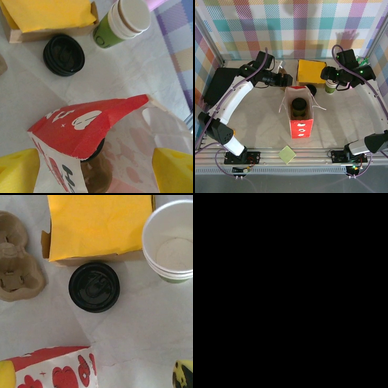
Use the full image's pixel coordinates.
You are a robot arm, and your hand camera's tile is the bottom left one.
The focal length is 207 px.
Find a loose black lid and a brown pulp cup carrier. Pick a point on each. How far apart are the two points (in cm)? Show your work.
Loose black lid: at (94, 286), depth ≈ 38.5 cm
Brown pulp cup carrier: at (6, 253), depth ≈ 41.8 cm
Difference across the image ≈ 19.1 cm
Depth difference = 41.8 - 38.5 = 3.3 cm
Distance = √(difference across the image² + depth difference²) = √(19.1² + 3.3²) = 19.4 cm
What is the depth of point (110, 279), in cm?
37.1
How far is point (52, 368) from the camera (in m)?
0.260
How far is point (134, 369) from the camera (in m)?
0.370
